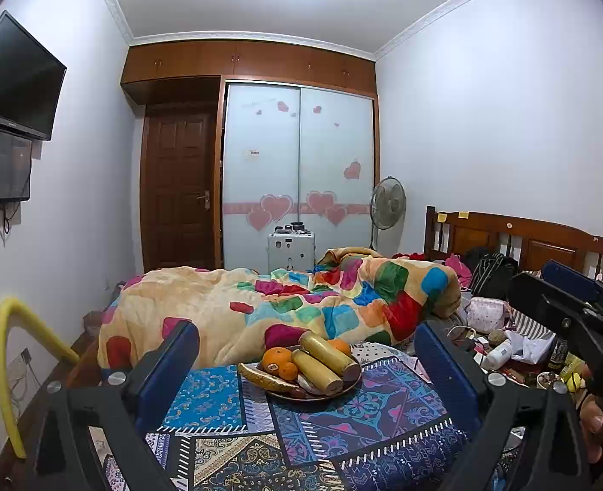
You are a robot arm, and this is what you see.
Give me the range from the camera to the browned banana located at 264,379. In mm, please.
I'd estimate 381 millimetres.
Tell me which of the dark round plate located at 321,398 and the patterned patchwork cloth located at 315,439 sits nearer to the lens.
The patterned patchwork cloth is nearer.
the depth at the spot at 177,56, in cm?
I'd say 175.4 centimetres.
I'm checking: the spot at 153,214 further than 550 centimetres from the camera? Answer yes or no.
No.
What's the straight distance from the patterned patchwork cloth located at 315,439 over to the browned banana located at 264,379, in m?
They're about 0.131 metres apart.
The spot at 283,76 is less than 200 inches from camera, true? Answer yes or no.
Yes.
